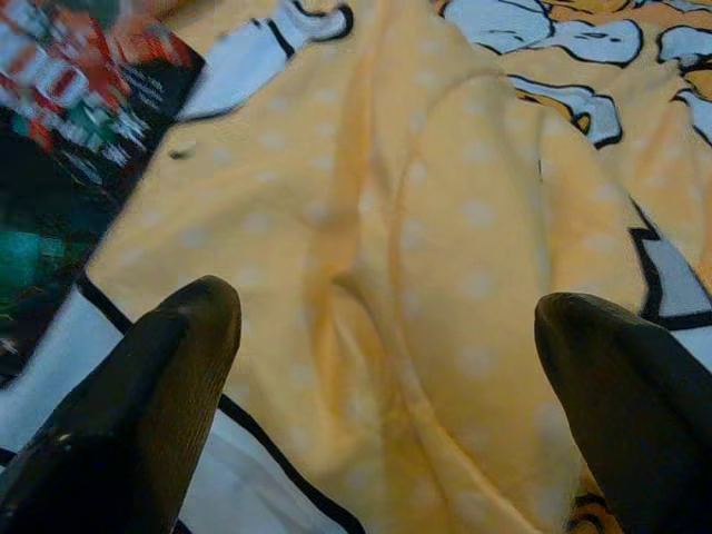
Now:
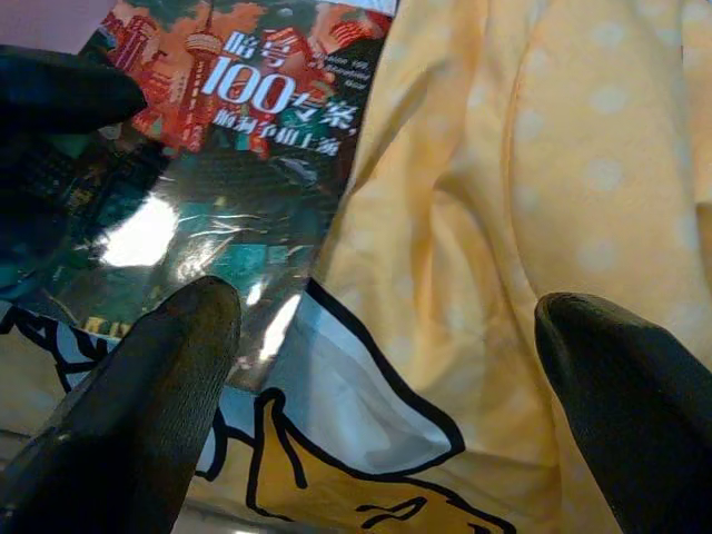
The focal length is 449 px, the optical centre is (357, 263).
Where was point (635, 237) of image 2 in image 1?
[504, 342]
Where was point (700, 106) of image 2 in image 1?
[555, 217]
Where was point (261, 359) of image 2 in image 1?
hidden
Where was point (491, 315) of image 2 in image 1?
[389, 408]
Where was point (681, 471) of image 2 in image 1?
on the gripper
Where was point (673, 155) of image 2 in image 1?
[533, 265]
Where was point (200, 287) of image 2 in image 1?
on the gripper
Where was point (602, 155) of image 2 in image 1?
[474, 266]
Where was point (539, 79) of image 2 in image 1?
[420, 192]
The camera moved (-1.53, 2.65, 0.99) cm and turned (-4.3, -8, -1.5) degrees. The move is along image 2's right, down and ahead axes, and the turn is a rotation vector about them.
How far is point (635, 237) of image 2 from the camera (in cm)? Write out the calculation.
In image 1: (504, 342)
Lens distortion: small
Without the rotation = (504, 342) rotated by (4.3, 8, 1.5) degrees = (573, 316)
Disparity in y = 316 − 237 = 79 px
Pixels from centre = 316 − 263 = 53 px
Depth = (focal length × move down − pixels from centre × move ahead) / disparity = (449 × 2.65 − 53 × 0.99) / 79 = (1189.85 − 52.47) / 79 = 1137.38 / 79 = 14.4 cm
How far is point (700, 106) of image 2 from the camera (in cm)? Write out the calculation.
In image 1: (555, 217)
Lens distortion: small
Without the rotation = (555, 217) rotated by (4.3, 8, 1.5) degrees = (640, 184)
Disparity in y = 184 − 106 = 78 px
Pixels from centre = 184 − 263 = -79 px
Depth = (focal length × move down − pixels from centre × move ahead) / disparity = (449 × 2.65 − (-79) × 0.99) / 78 = (1189.85 − (-78.21)) / 78 = 1268.06 / 78 = 16.3 cm
